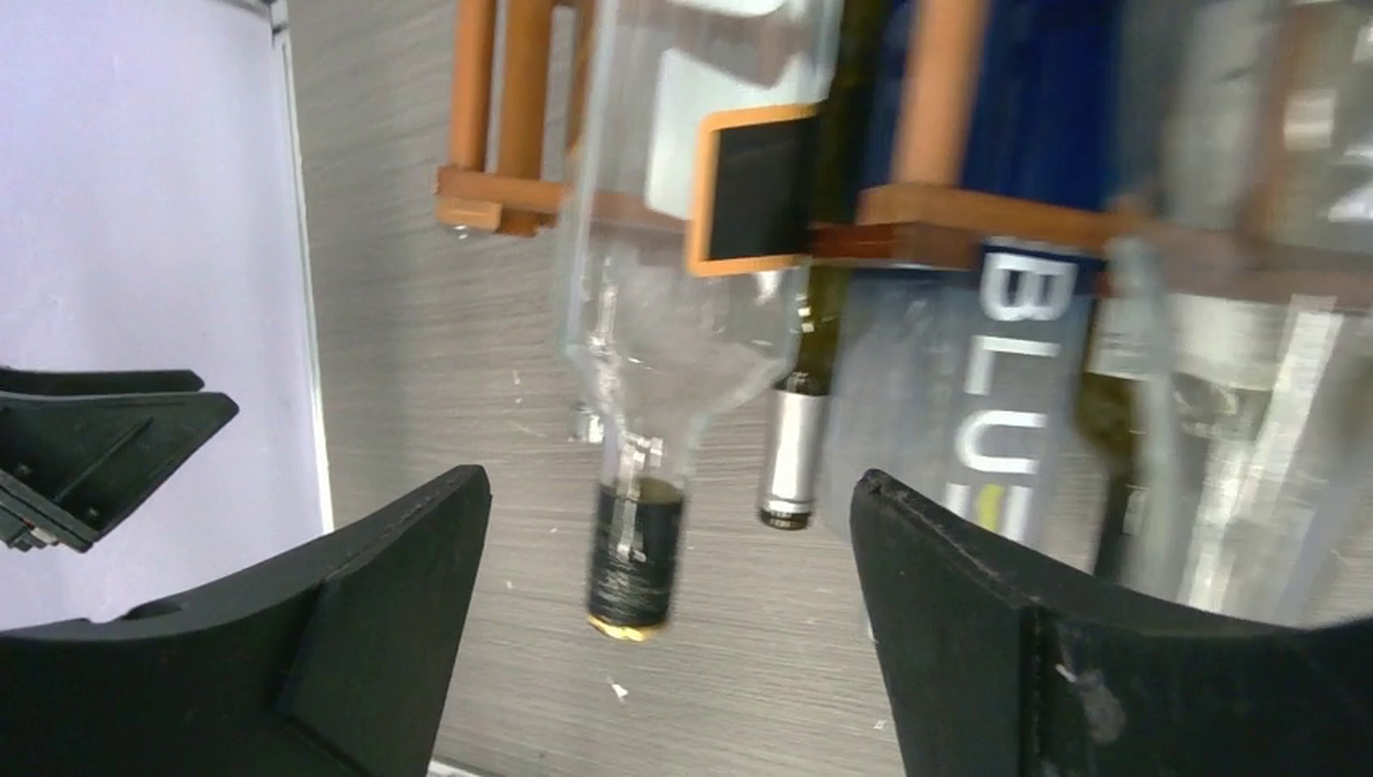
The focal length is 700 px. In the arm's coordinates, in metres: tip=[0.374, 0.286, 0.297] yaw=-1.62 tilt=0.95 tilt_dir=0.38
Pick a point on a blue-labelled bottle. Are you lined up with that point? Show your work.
Blue-labelled bottle: pixel (1022, 407)
Spot straight below the gripper: (839, 433)
Error right in the image ≈ 0.061 m
Error up in the image ≈ 0.012 m
Image right, in the arm's axes = (cos(yaw), sin(yaw)) = (cos(-1.62), sin(-1.62)) = (-0.049, -0.999)
Image up, in the arm's axes = (-sin(yaw), cos(yaw)) = (0.999, -0.049)
Move = error right * image right + error up * image up = 0.061 * (-0.049, -0.999) + 0.012 * (0.999, -0.049) = (0.009, -0.062) m
Target = tip + move = (0.374, 0.286) + (0.009, -0.062) = (0.383, 0.224) m
Length of the move = sqrt(0.009^2 + (-0.062)^2) = 0.063 m
Lined up (within 0.02 m)? 0.063 >= 0.02, so no
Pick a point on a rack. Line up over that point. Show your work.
Rack: pixel (488, 180)
Spot straight below the gripper: (839, 433)
Error right in the image ≈ -0.090 m
Error up in the image ≈ 0.086 m
Image right, in the arm's axes = (cos(yaw), sin(yaw)) = (cos(-1.62), sin(-1.62)) = (-0.049, -0.999)
Image up, in the arm's axes = (-sin(yaw), cos(yaw)) = (0.999, -0.049)
Move = error right * image right + error up * image up = -0.090 * (-0.049, -0.999) + 0.086 * (0.999, -0.049) = (0.090, 0.086) m
Target = tip + move = (0.374, 0.286) + (0.090, 0.086) = (0.464, 0.372) m
Length of the move = sqrt(0.090^2 + 0.086^2) = 0.124 m
Lined up already (within 0.02 m)? 0.124 >= 0.02, so no
